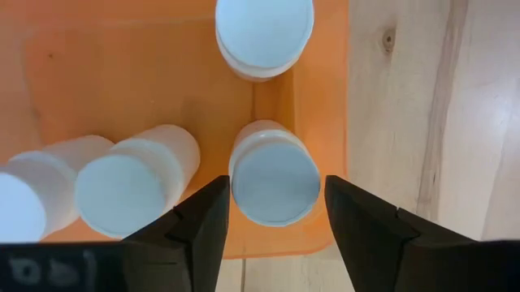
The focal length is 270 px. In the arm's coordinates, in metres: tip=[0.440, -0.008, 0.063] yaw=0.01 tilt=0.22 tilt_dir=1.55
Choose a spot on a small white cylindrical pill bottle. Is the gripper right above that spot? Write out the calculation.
Small white cylindrical pill bottle: pixel (275, 174)
Spot straight below the gripper: (284, 190)
Offset right in the image ≈ -0.004 m
Offset up in the image ≈ 0.008 m
Image right, in the arm's axes = (cos(yaw), sin(yaw)) = (cos(0.01), sin(0.01)) = (1.000, 0.010)
Image up, in the arm's axes = (-sin(yaw), cos(yaw)) = (-0.010, 1.000)
Move = offset right × image right + offset up × image up = -0.004 × (1.000, 0.010) + 0.008 × (-0.010, 1.000) = (-0.004, 0.008) m
Goal = tip + move = (0.440, -0.008) + (-0.004, 0.008) = (0.436, 0.000) m
Distance to move = √((-0.004)² + 0.008²) = 0.009 m
Lined up (within 0.02 m)? 0.009 < 0.02, so yes
